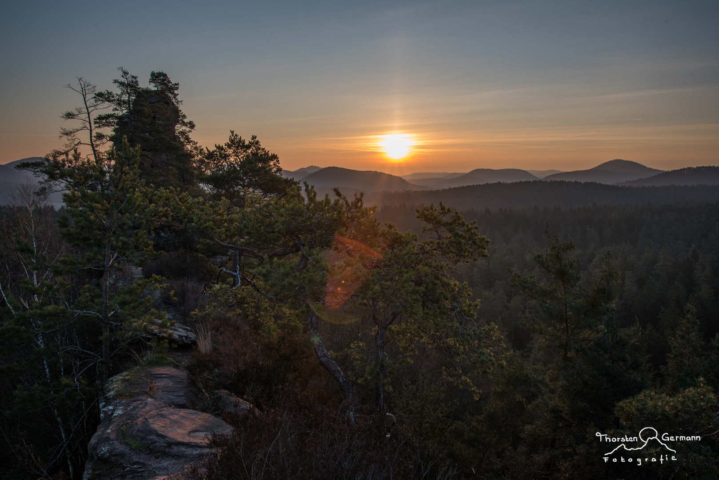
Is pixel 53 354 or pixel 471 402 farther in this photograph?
pixel 471 402

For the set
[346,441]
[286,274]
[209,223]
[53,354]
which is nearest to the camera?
[346,441]

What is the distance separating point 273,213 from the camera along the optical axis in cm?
736

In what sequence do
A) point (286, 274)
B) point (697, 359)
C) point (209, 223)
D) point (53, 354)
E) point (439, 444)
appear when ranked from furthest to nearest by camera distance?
1. point (697, 359)
2. point (439, 444)
3. point (53, 354)
4. point (209, 223)
5. point (286, 274)

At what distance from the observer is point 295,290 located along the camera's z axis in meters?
6.11

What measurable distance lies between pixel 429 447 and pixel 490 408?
10827mm

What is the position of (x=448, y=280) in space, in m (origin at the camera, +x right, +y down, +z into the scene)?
(1.99, 0.90, 7.16)

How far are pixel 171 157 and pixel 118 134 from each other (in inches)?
120

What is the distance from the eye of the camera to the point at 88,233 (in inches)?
265

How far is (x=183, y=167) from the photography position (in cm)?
2091

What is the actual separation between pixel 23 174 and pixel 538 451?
25.8 metres

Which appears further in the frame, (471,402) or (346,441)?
(471,402)

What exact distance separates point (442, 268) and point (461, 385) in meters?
2.63

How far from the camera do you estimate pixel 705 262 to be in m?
53.2

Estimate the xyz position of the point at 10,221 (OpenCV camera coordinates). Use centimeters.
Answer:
(-2289, -121, 2095)

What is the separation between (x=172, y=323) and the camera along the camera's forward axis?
7.81 m

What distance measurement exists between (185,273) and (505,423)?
15.7 m

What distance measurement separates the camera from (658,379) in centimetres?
2016

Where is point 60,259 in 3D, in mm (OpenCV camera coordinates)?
(-6106, 403, 6512)

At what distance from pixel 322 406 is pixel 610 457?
29.3ft

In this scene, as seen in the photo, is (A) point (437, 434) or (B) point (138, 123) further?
(B) point (138, 123)

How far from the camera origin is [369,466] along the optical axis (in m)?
3.77

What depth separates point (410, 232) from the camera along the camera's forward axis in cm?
694
